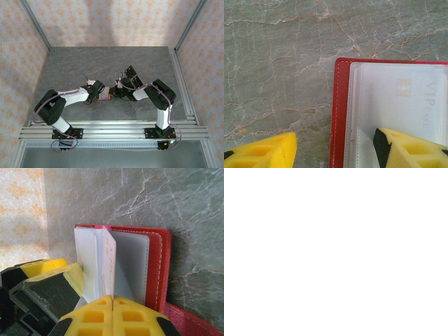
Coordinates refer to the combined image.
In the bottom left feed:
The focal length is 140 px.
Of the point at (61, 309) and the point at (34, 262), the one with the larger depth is the point at (34, 262).
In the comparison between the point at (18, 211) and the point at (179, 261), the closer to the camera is the point at (179, 261).
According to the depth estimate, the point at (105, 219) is 0.134 m from the camera.
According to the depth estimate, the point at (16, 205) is 0.508 m from the camera.
